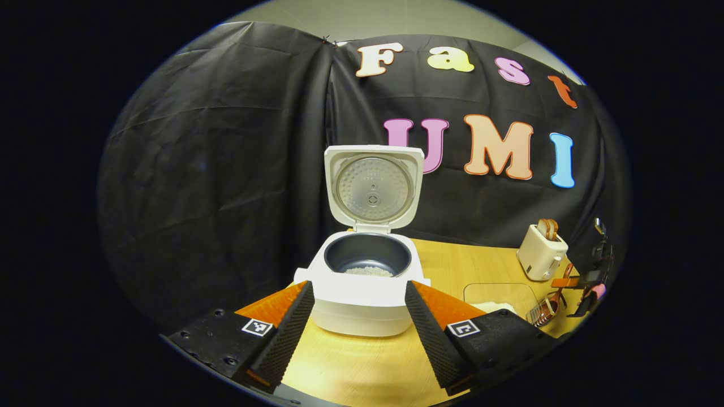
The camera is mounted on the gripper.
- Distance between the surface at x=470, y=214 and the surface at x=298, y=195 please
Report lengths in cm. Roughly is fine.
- 76 cm
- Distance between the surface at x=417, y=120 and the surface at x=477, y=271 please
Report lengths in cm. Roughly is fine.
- 71 cm
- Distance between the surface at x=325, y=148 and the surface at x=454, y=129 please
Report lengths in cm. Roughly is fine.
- 59 cm
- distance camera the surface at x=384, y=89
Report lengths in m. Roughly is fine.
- 0.67 m
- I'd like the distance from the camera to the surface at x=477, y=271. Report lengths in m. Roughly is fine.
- 0.47 m
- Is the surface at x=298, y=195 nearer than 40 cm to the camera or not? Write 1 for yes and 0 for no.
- 0
